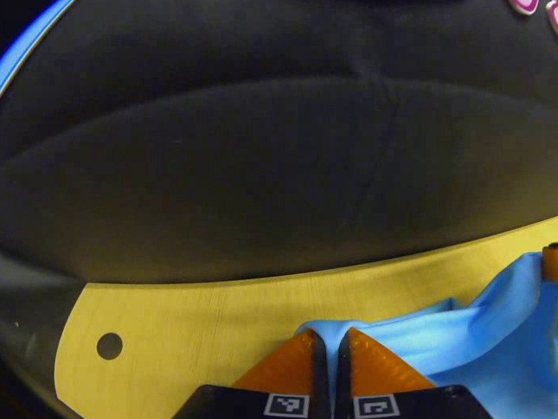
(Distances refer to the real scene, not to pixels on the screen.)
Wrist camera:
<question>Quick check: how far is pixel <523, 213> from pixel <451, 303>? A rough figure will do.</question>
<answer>About 19 cm</answer>
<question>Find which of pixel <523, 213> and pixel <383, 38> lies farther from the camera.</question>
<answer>Pixel <523, 213></answer>
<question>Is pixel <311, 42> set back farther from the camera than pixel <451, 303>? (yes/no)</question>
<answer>No</answer>
